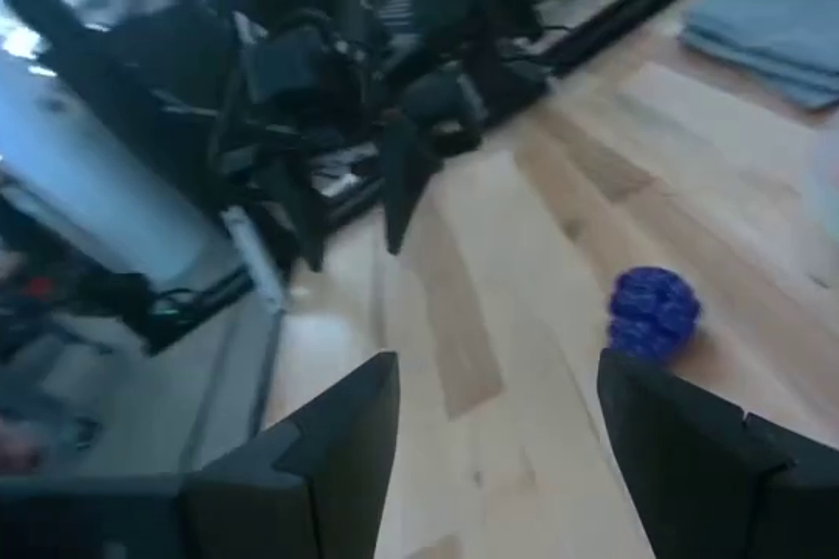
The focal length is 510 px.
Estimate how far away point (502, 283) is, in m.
0.41
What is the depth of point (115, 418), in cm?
299.5
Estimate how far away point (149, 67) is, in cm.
56.2
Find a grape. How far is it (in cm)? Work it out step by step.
Position in the image: (654, 311)
Edge pixels: (610, 299), (695, 329)
Apparent size = √((695 - 610)² + (329 - 299)²) = 90 px
Actual size ≈ 4.5 cm
Distance = focal length × actual size / apparent size = 510 × 4.5 / 90 = 25.5 cm
